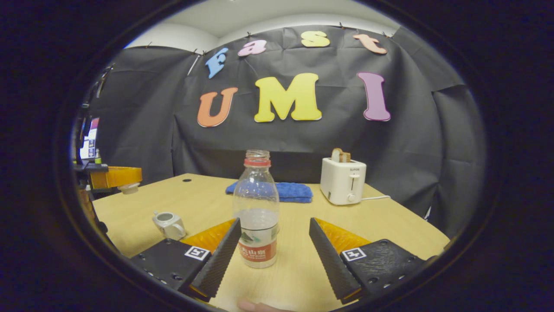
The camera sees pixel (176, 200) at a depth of 40.1cm.
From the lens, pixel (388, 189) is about 51.8cm away.
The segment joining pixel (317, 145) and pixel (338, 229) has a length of 55.6cm.
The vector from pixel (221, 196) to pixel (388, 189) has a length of 77.5cm.
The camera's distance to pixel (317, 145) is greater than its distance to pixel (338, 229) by 52.2cm.
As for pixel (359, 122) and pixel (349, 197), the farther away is pixel (359, 122).
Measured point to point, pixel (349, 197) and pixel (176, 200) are 62.8cm apart.
